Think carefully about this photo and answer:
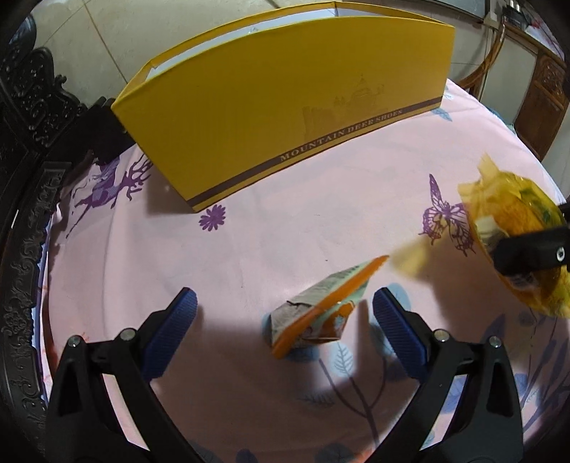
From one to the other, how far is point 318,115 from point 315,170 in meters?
0.048

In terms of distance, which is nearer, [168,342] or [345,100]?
[168,342]

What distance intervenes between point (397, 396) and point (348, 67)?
22.8 cm

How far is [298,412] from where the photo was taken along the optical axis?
102 mm

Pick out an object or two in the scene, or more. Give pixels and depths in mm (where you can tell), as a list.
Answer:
- wooden chair (542, 90)
- yellow shoe box (285, 106): 140 mm
- pink printed cloth (249, 250): 162 mm

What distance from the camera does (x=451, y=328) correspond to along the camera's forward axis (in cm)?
10.4

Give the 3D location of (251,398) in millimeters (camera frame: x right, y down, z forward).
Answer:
(-21, 107, 110)

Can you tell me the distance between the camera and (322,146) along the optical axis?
0.189 metres

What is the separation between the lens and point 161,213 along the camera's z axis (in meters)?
0.202

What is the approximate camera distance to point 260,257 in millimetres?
157

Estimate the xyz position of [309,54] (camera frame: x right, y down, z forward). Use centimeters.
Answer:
(1.7, -11.7, 11.0)

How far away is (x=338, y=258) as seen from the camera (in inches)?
5.73

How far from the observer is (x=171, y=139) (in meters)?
0.124

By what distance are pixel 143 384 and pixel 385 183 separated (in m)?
0.195

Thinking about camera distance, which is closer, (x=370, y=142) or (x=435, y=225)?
(x=435, y=225)

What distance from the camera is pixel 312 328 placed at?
0.298 feet

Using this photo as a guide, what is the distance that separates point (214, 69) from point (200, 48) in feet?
0.741

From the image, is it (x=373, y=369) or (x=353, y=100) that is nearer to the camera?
(x=373, y=369)
